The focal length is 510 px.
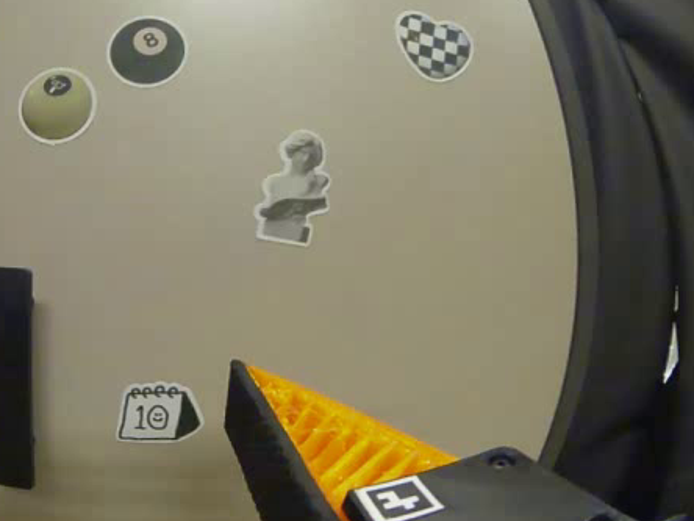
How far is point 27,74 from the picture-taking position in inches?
7.60

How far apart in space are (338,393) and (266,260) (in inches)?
3.34

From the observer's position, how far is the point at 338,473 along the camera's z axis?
0.331 ft

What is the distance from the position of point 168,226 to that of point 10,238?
0.259ft

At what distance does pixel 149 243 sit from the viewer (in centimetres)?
21.5

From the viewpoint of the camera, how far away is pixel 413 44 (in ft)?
0.826

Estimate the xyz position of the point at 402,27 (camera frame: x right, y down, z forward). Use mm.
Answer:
(42, -138, 250)

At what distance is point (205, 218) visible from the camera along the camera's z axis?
0.730ft

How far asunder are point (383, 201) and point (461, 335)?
91mm

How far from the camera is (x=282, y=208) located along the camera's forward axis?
233 millimetres

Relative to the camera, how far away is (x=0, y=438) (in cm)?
18.8

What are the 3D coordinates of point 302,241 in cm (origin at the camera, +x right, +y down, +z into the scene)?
(-2.1, -1.0, 23.6)

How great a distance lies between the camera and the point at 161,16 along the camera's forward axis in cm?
21.3

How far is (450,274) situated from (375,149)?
0.267 feet

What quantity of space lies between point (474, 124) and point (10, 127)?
9.73 inches

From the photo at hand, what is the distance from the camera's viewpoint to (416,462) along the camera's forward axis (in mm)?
106

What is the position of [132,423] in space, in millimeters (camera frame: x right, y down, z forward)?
(-95, 95, 218)

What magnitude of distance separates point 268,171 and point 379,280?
82 mm
